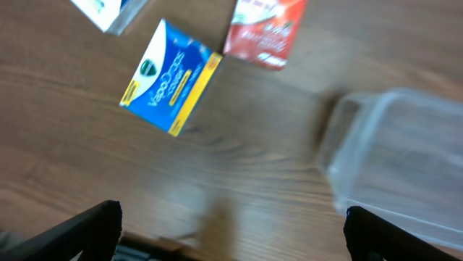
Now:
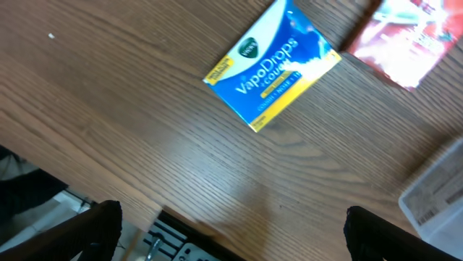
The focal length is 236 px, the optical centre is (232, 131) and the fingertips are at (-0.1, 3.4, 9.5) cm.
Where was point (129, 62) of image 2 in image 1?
[58, 106]
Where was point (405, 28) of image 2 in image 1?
[258, 25]
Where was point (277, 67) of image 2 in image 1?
[175, 77]
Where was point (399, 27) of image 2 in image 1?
[254, 25]
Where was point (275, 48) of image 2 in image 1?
[169, 63]
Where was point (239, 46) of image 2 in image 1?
[140, 68]
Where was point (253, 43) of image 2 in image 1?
[150, 63]
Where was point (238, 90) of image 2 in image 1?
[150, 104]
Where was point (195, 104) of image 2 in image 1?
[123, 128]
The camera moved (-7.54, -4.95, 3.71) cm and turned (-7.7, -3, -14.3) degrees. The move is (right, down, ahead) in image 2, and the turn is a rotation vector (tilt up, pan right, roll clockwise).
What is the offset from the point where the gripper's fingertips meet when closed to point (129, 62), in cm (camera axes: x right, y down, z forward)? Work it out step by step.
Same point in image 1: (58, 106)
Lens distortion: small
Corrected for the turn = (58, 106) rotated by (7.7, 3, 14.3) degrees = (86, 34)
Disparity in x = 86 - 129 = -43 px
Pixels from centre = 86 - 232 = -146 px
Depth = (focal length * move right - pixels from centre * move ahead) / disparity = (236 * (-7.54) - (-146) * 3.71) / (-43) = (-1779.44 - (-541.66)) / (-43) = -1237.78 / (-43) = 28.8 cm
Right of the camera = (x - centre x) * depth / focal length = (129 - 232) * 28.8 / 236 = -12.6 cm
Down from the camera = (y - centre y) * depth / focal length = (62 - 131) * 28.8 / 236 = -8.4 cm
From the fingertips = (right, down, depth) - fingertips = (-12.6, -8.4, 28.8) - (-0.1, 3.4, 9.5) = (-12.5, -11.8, 19.3) cm
Is that point where the fingertips would close? no
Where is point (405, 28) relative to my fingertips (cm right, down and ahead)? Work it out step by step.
Same point in image 1: (258, 25)
Lens distortion: small
Corrected for the turn = (258, 25) rotated by (7.7, 3, 14.3) degrees = (305, -4)
Disparity in x = 305 - 405 = -100 px
Pixels from centre = 305 - 232 = 73 px
Depth = (focal length * move right - pixels from centre * move ahead) / disparity = (236 * (-7.54) - 73 * 3.71) / (-100) = (-1779.44 - 270.83) / (-100) = -2050.27 / (-100) = 20.5 cm
Right of the camera: about 15.3 cm
Down from the camera: about -9.1 cm
From the fingertips = (right, down, depth) - fingertips = (15.3, -9.1, 20.5) - (-0.1, 3.4, 9.5) = (15.4, -12.5, 11.0) cm
Is that point where the fingertips would close? no
